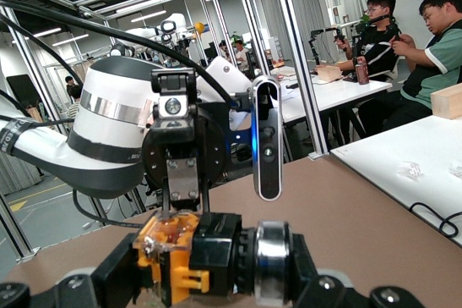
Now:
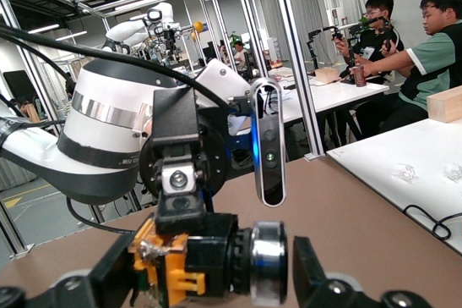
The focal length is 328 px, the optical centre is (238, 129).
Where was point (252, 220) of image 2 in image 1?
[256, 220]
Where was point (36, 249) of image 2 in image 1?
[42, 252]
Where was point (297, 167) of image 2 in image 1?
[301, 166]
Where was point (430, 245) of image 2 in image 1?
[437, 243]
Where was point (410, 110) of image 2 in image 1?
[412, 107]
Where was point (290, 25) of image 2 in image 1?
[292, 23]
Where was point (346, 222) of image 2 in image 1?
[352, 221]
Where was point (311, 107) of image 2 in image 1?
[314, 105]
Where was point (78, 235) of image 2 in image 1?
[83, 238]
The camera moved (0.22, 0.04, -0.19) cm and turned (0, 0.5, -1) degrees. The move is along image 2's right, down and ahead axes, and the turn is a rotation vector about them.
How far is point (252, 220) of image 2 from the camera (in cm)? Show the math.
In image 1: (256, 220)
Lens distortion: small
Corrected for the turn = (256, 220) rotated by (0, -0.5, 1) degrees = (252, 220)
Disparity in x = 252 - 252 = 0 px, too small to triangulate
Depth: about 96.9 cm
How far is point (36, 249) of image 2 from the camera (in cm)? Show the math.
In image 1: (42, 252)
Lens distortion: small
Corrected for the turn = (42, 252) rotated by (0, -0.5, 1) degrees = (36, 249)
Disparity in x = 36 - 36 = 0 px, too small to triangulate
Depth: about 116.6 cm
